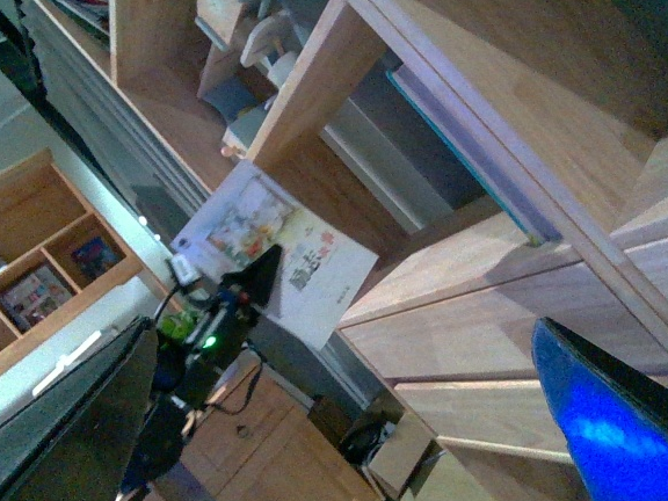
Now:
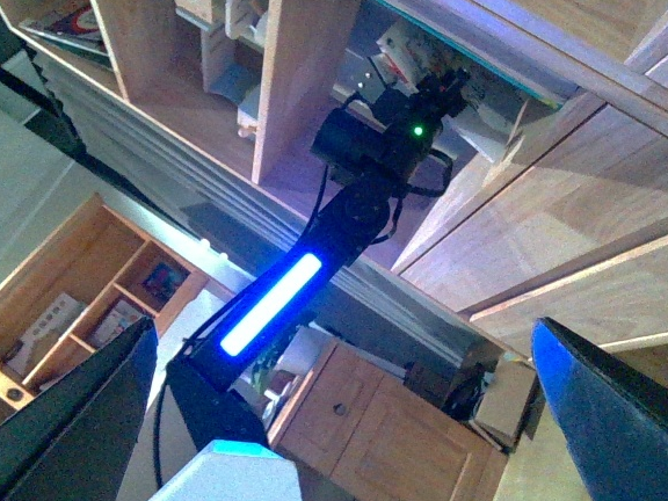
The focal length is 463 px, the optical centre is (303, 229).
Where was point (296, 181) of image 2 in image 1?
hidden
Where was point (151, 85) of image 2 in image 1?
[144, 73]
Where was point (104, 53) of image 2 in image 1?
[106, 32]
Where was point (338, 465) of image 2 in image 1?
[226, 486]
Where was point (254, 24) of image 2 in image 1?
[271, 60]
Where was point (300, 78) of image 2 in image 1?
[300, 122]
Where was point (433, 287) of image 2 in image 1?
[369, 349]
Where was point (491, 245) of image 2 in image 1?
[437, 334]
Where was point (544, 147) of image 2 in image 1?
[516, 274]
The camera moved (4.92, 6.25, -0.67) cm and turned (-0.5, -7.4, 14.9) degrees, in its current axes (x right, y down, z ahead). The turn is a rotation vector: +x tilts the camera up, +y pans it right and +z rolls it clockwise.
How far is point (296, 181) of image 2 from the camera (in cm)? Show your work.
In image 1: hidden, so can't triangulate
Depth ≈ 96.1 cm
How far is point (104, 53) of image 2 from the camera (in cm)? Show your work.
In image 1: (106, 32)
Lens distortion: small
Corrected for the turn = (106, 32) rotated by (0.5, 7.4, -14.9) degrees = (131, 85)
Disparity in y = 85 - 53 = 32 px
Pixels from centre = 85 - 229 = -144 px
Depth = (focal length · move down - pixels from centre · move ahead) / disparity = (463 · 6.25 - (-144) · (-0.67)) / 32 = (2893.75 - 96.48) / 32 = 2797.27 / 32 = 87.4 cm
